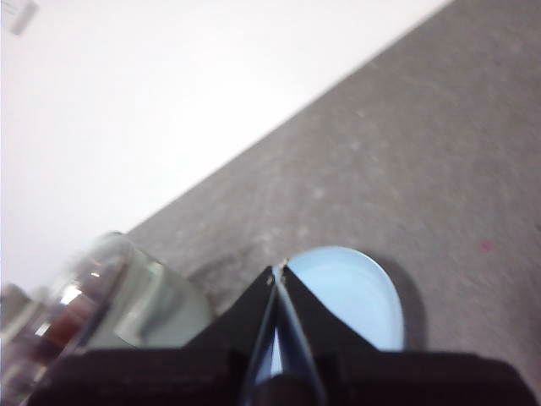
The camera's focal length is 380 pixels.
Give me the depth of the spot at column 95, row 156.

~92.8 centimetres

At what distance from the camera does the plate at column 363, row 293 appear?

~32.9 centimetres

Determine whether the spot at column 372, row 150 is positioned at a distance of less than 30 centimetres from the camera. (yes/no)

no

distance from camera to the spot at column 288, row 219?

~51.4 centimetres

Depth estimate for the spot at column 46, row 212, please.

~104.9 centimetres

